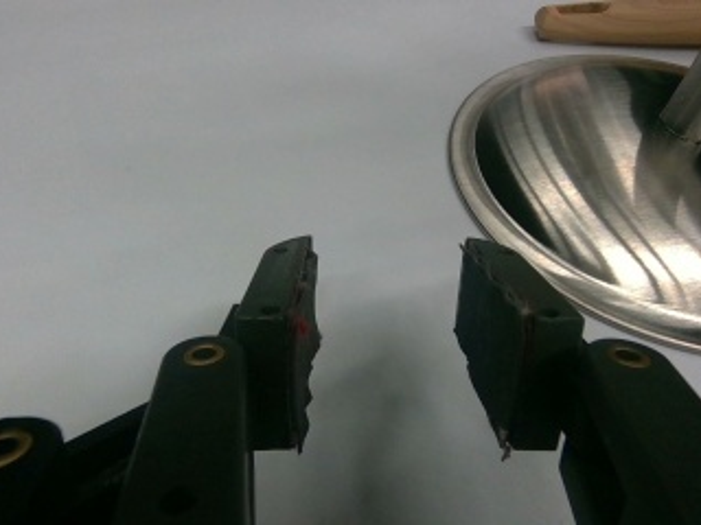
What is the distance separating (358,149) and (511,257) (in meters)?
0.101

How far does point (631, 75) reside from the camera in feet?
0.649

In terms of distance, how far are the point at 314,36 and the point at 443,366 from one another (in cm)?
17.6

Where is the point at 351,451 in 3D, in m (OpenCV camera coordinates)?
(0.000, 0.044, 0.111)

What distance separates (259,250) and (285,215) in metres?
0.016

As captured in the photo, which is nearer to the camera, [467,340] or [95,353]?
[467,340]

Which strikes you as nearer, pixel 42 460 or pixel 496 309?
pixel 42 460

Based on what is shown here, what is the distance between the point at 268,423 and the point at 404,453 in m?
0.048

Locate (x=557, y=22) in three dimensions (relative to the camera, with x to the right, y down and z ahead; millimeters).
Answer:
(94, -108, 215)

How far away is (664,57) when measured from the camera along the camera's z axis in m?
0.216

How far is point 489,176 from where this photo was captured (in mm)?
163

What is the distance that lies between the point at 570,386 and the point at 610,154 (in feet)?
0.419

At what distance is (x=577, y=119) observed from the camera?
18.0 centimetres

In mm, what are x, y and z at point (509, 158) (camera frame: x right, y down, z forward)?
(56, -37, 169)

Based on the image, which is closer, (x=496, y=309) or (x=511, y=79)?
(x=496, y=309)

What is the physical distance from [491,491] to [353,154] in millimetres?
118

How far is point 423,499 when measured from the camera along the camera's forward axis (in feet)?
0.342

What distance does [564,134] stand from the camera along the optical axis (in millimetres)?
175

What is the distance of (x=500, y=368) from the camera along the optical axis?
7.7 cm

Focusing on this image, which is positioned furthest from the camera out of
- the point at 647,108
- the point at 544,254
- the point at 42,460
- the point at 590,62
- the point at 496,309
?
the point at 590,62

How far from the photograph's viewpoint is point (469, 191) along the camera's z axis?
6.28 inches

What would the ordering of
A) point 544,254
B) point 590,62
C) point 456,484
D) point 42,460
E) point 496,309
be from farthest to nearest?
point 590,62
point 544,254
point 456,484
point 496,309
point 42,460

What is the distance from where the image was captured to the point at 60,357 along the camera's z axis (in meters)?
0.124
